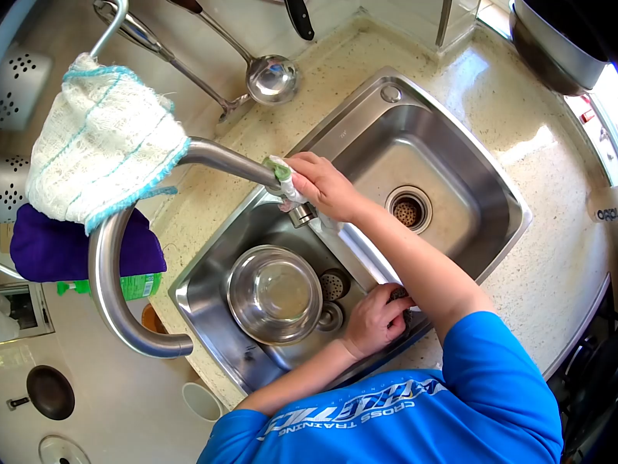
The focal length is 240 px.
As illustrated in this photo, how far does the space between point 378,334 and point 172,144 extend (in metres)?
0.333

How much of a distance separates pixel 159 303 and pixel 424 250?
22.79 inches

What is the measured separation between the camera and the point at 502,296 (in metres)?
0.303

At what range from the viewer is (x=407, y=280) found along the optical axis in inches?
11.43

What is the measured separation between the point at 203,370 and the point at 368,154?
24.63 inches

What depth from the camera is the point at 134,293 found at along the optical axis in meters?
0.404

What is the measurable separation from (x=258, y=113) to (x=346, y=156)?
0.206 meters

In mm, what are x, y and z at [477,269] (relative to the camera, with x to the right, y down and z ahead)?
(346, 72, 392)

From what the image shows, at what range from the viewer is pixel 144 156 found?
0.107 metres

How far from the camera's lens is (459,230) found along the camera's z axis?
44.2cm

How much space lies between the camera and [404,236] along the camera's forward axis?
0.287 meters

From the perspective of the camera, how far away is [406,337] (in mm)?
340

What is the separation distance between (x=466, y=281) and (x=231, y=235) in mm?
498

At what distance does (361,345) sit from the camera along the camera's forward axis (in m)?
0.319

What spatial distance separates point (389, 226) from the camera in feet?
0.961

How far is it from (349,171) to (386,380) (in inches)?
16.02

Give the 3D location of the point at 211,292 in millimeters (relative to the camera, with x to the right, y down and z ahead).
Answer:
(-248, 154, 556)

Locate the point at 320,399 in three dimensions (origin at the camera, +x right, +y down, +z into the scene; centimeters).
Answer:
(1.8, 20.9, 24.5)
